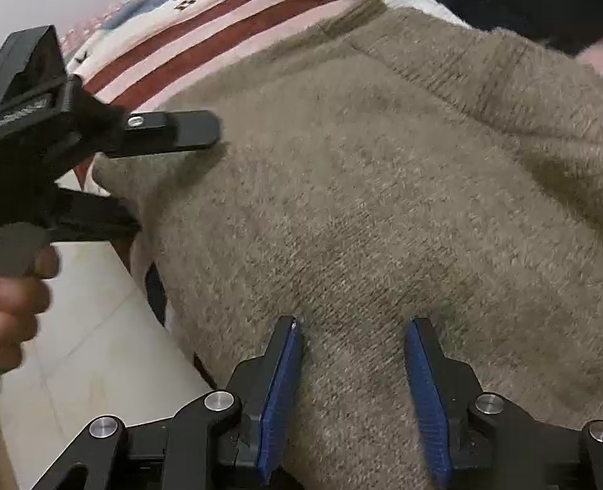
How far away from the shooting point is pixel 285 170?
0.160m

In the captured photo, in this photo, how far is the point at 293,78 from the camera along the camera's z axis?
222 mm

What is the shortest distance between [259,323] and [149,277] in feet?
0.473

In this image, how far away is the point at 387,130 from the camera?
17.0 centimetres

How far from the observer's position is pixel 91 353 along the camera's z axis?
0.869 meters

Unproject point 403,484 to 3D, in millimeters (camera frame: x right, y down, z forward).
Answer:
(26, 66, 89)

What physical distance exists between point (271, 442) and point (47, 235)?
0.548 feet

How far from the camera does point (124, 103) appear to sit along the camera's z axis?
1.243 ft

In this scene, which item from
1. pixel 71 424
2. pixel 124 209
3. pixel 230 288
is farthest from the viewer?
pixel 71 424

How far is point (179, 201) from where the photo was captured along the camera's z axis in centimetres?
17.7

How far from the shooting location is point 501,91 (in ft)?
0.513

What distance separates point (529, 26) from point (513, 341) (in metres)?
0.315

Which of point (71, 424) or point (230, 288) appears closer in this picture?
point (230, 288)

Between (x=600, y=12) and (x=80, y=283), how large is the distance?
1.268 meters

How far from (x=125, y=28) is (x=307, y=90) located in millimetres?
581

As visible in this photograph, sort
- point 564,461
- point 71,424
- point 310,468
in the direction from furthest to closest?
point 71,424, point 310,468, point 564,461

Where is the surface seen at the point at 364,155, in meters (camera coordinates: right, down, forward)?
(0.026, -0.037, 0.158)

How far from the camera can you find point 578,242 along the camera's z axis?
11.6 cm

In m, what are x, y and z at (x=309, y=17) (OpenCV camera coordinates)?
(0.003, -0.258, 0.389)

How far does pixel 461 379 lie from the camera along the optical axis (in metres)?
0.086

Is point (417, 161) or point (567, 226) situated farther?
point (417, 161)

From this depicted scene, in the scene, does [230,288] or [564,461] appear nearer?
[564,461]
